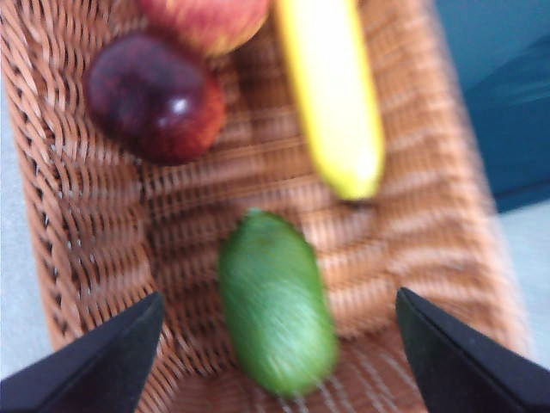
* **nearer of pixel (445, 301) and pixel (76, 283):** pixel (76, 283)
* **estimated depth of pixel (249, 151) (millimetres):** 236
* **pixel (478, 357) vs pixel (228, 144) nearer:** pixel (478, 357)
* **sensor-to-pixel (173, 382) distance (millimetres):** 210
